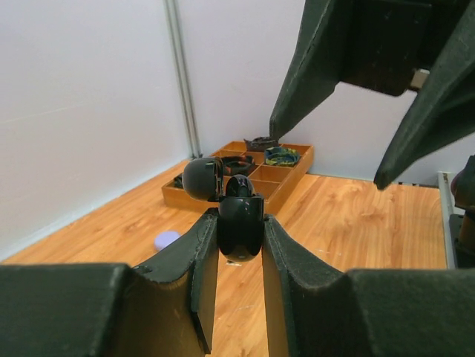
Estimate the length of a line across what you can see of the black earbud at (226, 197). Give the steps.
Physical span ≈ 4.8 cm
Edge pixels: (203, 158), (258, 252)
Span in the image = sqrt((258 - 203)^2 + (252 - 158)^2) = 109 px
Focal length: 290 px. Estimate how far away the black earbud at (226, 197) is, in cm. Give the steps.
Depth = focal length * physical span / span in the image = 290 * 4.8 / 109 = 12.8 cm
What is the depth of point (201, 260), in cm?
8.4
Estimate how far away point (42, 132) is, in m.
0.602
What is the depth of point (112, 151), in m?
0.756
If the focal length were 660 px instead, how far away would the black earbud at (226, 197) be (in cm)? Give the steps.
Depth = focal length * physical span / span in the image = 660 * 4.8 / 109 = 29.1 cm
